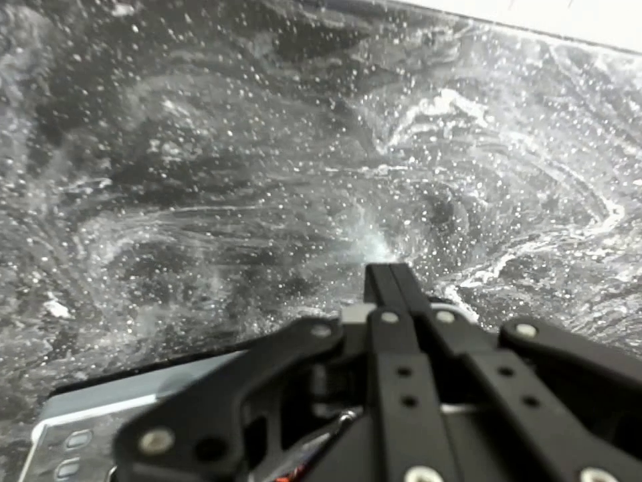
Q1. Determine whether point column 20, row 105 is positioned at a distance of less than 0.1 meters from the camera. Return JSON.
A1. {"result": false}

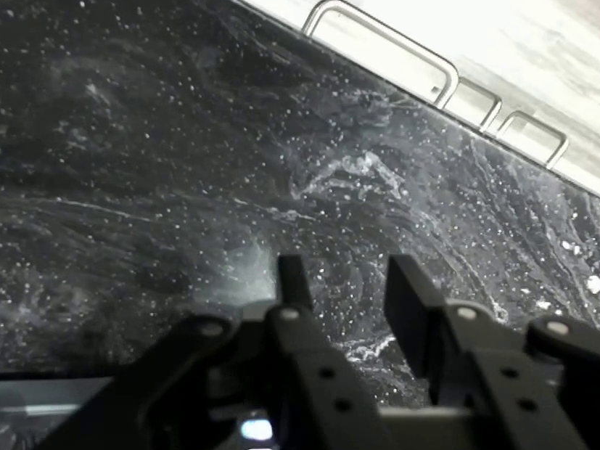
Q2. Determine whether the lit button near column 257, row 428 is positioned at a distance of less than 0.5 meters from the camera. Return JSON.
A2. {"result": true}

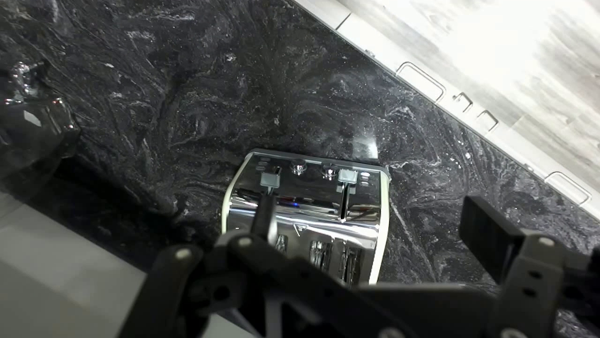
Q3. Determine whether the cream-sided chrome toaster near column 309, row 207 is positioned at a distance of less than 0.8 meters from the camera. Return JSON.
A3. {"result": true}

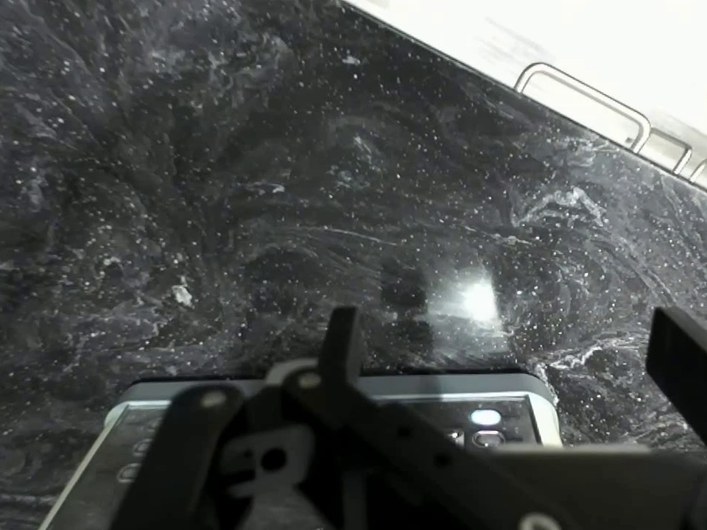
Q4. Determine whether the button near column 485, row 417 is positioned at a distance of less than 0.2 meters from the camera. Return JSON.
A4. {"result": false}

